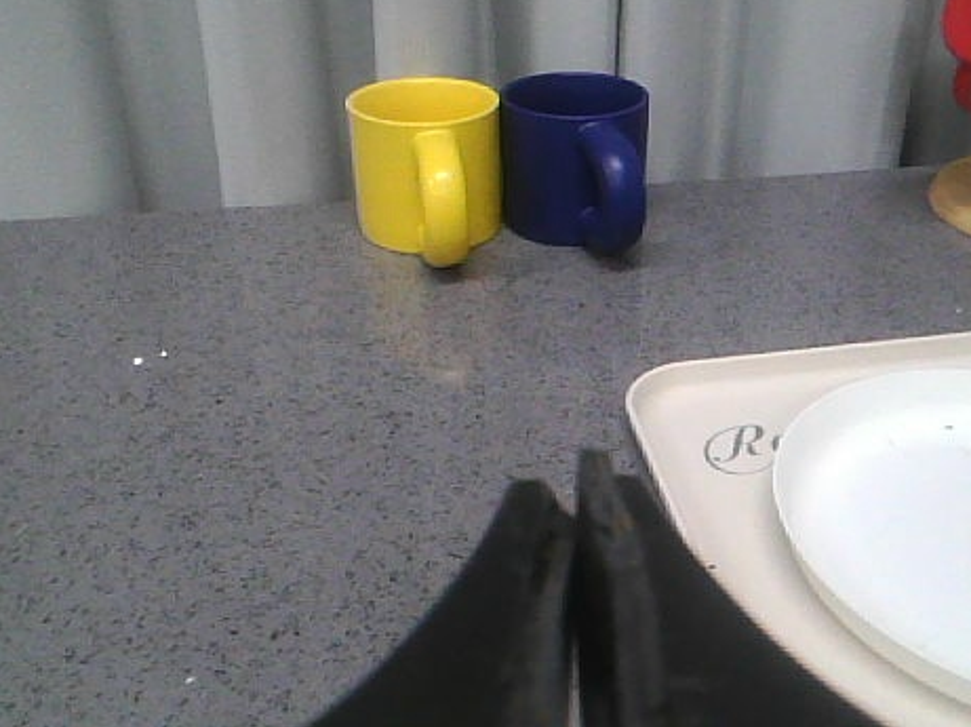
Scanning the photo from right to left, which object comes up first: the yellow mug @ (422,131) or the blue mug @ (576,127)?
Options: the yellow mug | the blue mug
the blue mug
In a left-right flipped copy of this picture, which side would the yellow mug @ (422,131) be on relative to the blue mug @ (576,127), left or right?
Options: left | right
right
